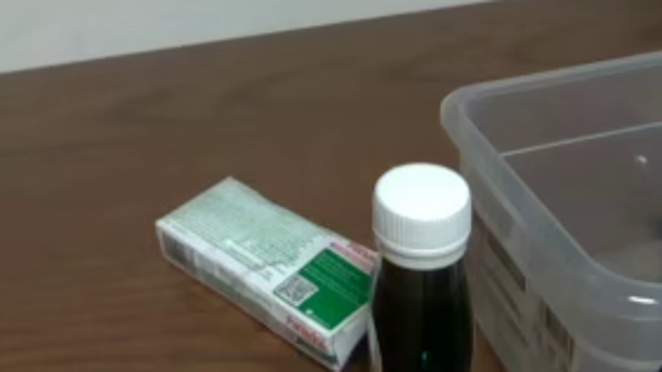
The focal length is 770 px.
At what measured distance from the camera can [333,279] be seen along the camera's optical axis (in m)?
0.328

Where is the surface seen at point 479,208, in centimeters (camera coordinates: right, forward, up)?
(5.4, 29.3, -0.8)

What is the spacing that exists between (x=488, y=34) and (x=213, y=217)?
0.321 m

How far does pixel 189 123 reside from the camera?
0.506 meters

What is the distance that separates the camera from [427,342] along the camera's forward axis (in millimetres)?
248

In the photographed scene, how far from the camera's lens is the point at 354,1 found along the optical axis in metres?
0.619

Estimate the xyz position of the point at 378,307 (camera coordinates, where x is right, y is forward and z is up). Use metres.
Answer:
(0.015, 0.255, -0.039)

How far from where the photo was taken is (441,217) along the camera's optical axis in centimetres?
22.9

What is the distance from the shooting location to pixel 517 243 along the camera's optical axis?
26.7cm

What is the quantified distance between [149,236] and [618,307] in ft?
0.839

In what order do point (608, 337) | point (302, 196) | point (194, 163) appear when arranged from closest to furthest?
point (608, 337), point (302, 196), point (194, 163)

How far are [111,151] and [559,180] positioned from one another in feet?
0.910

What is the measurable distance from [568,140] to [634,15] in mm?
328

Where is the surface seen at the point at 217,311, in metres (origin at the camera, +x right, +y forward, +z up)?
(-0.053, 0.356, -0.058)

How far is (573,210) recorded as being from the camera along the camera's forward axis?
356 mm

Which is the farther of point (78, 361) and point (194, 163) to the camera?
point (194, 163)

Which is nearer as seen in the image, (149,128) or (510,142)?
(510,142)

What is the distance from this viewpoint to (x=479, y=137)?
0.285 meters

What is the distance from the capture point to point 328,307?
12.52 inches

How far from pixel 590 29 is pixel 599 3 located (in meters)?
0.055

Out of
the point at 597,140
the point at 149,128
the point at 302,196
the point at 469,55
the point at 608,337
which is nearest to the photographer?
the point at 608,337

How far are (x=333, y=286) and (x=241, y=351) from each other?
51 mm

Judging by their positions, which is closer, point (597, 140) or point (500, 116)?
point (500, 116)
